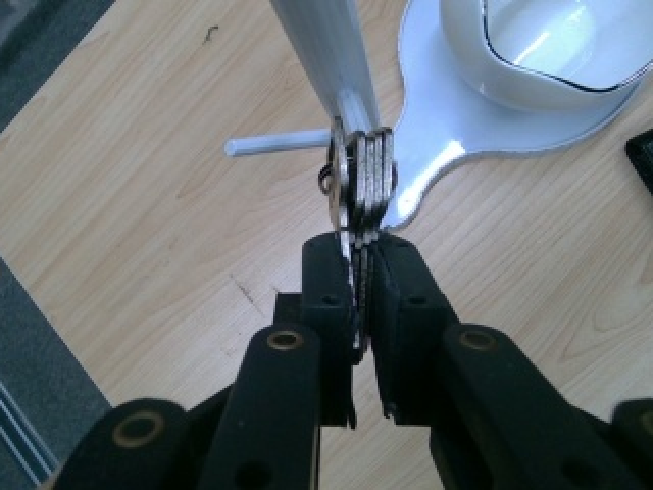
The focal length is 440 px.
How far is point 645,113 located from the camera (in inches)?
11.98

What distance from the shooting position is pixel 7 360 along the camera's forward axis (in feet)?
3.622

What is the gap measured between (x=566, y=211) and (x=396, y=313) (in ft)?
0.901

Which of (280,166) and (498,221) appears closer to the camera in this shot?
(498,221)

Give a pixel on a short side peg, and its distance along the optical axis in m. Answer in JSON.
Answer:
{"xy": [280, 143], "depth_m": 0.187}

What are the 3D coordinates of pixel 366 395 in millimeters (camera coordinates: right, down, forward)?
(28, 108, 319)

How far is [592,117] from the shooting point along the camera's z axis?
298mm

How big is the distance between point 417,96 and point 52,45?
3.967 ft

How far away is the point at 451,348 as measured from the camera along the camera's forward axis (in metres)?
0.073

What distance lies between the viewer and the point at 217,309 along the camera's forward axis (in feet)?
1.137

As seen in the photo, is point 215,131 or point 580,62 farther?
point 215,131

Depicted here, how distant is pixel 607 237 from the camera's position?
301 mm

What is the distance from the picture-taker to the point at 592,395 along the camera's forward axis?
0.293 meters

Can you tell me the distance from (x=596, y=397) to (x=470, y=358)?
0.923 ft

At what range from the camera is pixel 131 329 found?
359 millimetres

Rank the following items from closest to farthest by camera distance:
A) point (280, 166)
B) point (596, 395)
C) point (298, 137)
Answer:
1. point (298, 137)
2. point (596, 395)
3. point (280, 166)

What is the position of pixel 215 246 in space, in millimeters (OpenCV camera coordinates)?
(-89, 1, 352)

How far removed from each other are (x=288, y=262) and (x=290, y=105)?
125 mm
